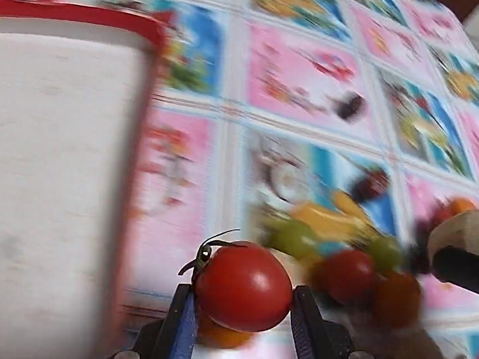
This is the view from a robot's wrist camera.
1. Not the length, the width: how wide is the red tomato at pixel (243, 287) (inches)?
That'd be about 1.2 in.
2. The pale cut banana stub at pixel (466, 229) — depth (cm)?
Around 17.9 cm.
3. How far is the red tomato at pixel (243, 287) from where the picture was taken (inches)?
The depth is 4.1 in.
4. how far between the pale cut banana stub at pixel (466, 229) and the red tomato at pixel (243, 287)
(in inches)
6.1 in or so.
